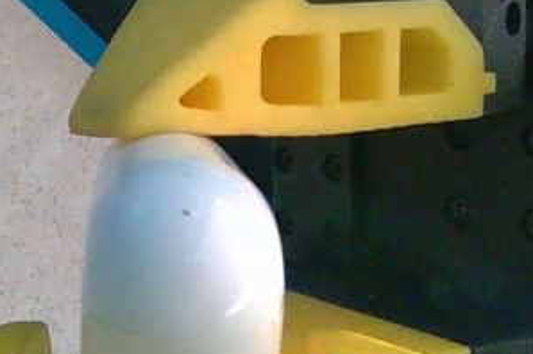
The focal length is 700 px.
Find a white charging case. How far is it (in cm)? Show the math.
Pixel: (185, 288)
Edge pixels: (83, 336), (281, 336)
Size in pixels = 281 - 83 = 198 px
True size ≈ 2.3 cm
Distance = focal length × true size / size in pixels = 700 × 2.3 / 198 = 8.1 cm
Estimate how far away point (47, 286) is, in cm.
47.7
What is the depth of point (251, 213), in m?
0.082
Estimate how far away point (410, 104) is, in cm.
10.8
